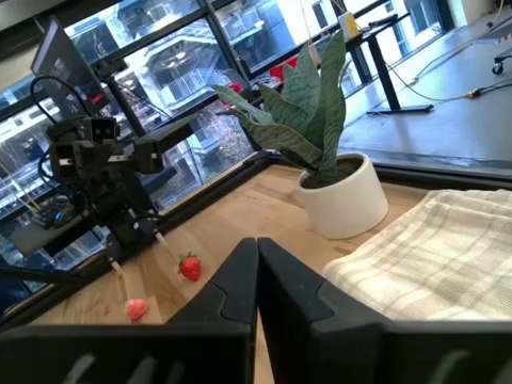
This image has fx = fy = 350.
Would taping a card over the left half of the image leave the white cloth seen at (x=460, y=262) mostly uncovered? Yes
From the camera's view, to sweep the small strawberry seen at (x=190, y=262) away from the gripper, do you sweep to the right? No
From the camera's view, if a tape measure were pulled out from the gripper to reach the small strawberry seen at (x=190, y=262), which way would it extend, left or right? Left
